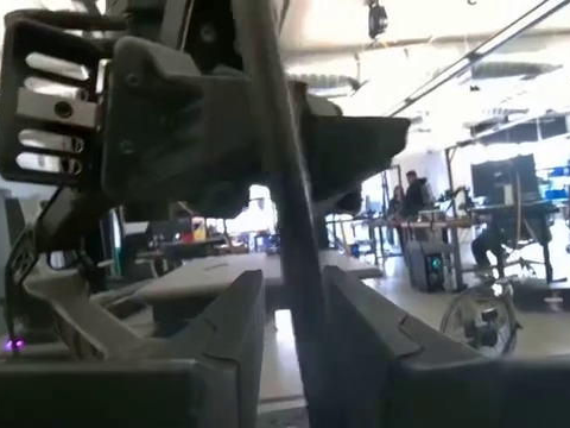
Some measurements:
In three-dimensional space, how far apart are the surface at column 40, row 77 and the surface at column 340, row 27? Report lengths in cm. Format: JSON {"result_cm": 430.9}
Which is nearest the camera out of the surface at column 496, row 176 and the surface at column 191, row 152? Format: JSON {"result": "surface at column 191, row 152"}
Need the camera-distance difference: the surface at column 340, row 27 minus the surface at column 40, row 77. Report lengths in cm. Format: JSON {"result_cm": 383.9}
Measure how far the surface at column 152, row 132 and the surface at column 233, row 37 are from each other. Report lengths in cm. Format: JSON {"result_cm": 8.8}
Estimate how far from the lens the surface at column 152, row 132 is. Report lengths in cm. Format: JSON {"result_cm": 14.1}
